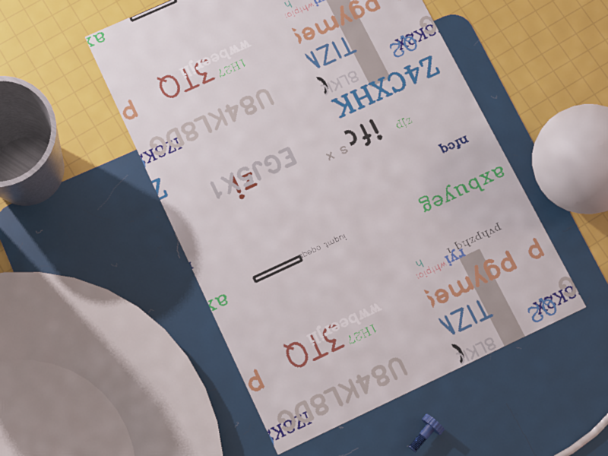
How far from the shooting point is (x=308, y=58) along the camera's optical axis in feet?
2.71

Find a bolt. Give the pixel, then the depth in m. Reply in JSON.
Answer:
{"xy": [426, 432], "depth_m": 0.759}

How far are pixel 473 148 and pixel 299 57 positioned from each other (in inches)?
5.00

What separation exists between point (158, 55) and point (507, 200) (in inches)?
9.56

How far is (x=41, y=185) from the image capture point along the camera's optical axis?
76.2cm

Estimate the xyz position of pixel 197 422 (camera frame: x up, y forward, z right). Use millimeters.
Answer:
(-115, 757, -63)

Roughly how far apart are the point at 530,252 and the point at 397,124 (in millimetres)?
117

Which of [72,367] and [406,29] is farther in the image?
[406,29]

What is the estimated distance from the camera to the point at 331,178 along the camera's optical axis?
0.81 metres

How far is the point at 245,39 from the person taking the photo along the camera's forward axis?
0.83 metres

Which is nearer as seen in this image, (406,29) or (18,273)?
(18,273)

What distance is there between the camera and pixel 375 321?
785 millimetres

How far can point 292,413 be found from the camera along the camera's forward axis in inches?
30.37

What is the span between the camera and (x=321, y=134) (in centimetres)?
81.4

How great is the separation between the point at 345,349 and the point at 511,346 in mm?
102

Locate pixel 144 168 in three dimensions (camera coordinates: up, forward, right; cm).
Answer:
(3.8, 80.9, -10.2)

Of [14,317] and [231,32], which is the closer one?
[14,317]

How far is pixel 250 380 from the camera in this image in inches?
30.56
